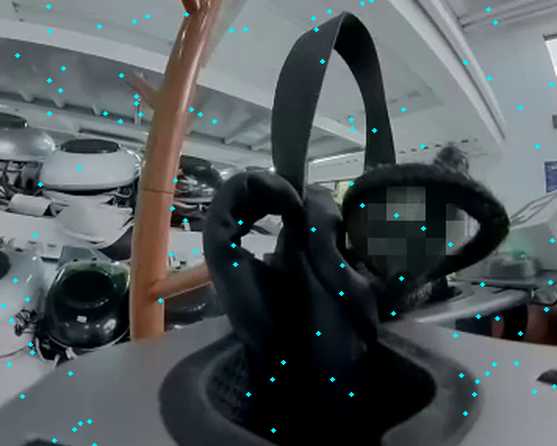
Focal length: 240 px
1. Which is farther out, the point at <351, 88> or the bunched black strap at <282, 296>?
The point at <351, 88>.
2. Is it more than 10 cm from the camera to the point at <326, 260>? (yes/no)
No.
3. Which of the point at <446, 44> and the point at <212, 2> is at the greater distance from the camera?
The point at <446, 44>.
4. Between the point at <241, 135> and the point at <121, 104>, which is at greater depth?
The point at <241, 135>.
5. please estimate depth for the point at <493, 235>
5.7 cm.
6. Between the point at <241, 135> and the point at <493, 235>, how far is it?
119.2 cm.
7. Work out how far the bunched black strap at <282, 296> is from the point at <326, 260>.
2.1 cm.
